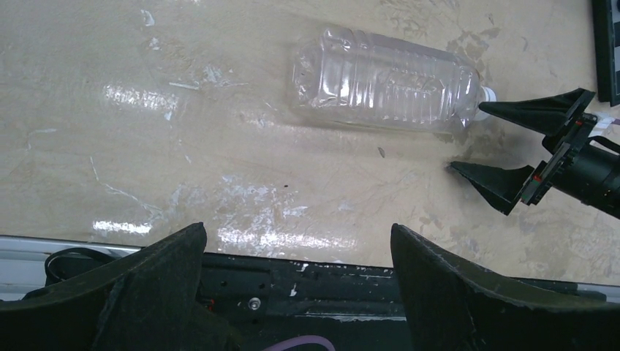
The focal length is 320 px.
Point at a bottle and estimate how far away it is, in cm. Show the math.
Pixel: (375, 80)
Edge pixels: (387, 127), (401, 40)
Apparent size = √((401 − 387)² + (127 − 40)²) = 88 px
Actual size ≈ 8.8 cm
Distance from the camera = focal length × actual size / apparent size = 320 × 8.8 / 88 = 32.0 cm
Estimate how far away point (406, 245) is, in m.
0.123
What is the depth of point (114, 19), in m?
0.273
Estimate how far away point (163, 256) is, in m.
0.102
